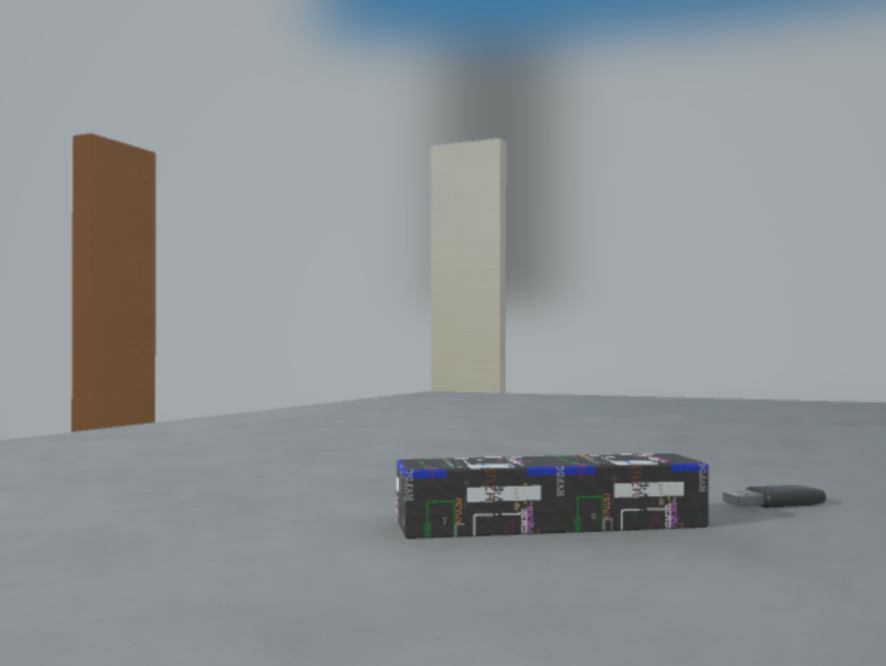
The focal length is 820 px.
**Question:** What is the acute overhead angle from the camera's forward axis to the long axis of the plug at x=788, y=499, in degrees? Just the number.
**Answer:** 77

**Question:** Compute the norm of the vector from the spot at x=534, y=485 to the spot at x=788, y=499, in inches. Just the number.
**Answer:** 5

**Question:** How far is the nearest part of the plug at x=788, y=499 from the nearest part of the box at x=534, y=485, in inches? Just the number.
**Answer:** 1

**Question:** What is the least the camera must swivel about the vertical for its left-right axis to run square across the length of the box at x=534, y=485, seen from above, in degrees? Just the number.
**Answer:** 81

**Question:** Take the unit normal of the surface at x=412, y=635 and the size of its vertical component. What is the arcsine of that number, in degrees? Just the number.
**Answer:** 90

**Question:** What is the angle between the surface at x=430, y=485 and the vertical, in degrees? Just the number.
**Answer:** 0

